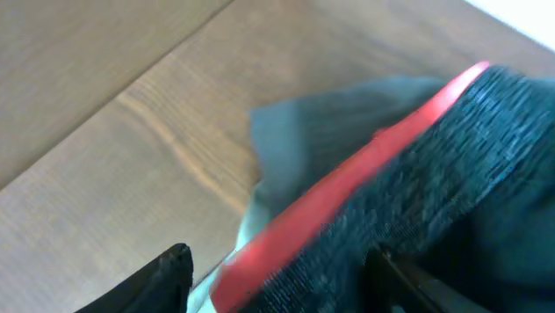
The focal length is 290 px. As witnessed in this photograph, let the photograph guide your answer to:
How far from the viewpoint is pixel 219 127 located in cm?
25.1

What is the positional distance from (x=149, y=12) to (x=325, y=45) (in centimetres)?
18.2

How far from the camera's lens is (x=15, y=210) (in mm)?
218

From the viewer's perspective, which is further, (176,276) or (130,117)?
(130,117)

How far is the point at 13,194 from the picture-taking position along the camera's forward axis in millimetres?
222

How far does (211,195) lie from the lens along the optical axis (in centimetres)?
23.0

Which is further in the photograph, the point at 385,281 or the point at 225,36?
the point at 225,36

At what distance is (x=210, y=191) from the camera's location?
0.231 m

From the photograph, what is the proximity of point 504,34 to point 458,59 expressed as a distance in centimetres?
7.2

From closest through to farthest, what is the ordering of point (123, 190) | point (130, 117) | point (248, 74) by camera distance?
point (123, 190)
point (130, 117)
point (248, 74)

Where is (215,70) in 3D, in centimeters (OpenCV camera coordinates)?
(-5.9, -8.1, 27.1)

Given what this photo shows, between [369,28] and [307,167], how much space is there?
20.7 cm

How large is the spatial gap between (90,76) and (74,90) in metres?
0.018

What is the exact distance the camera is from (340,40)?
292 mm

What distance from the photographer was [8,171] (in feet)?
0.748

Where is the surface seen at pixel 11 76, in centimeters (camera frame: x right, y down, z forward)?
(-24.0, -7.2, 25.8)

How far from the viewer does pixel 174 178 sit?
23.3cm

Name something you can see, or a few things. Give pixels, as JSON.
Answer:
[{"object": "grey waistband", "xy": [454, 175]}]
